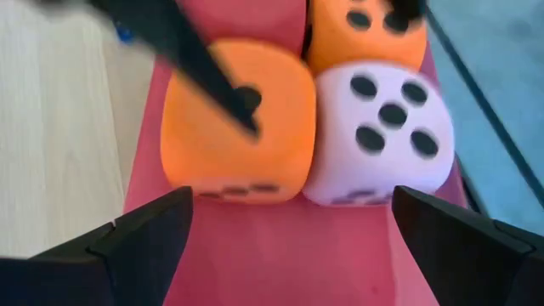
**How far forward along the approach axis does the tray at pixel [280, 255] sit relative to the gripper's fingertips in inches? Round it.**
2 inches

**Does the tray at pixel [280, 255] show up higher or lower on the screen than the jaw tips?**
Lower

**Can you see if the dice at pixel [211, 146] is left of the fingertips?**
Yes

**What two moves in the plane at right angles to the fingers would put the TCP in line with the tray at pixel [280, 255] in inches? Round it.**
0 inches to the left and 3 inches down

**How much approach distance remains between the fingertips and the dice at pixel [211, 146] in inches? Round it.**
1 inch

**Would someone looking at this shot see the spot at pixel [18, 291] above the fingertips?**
No

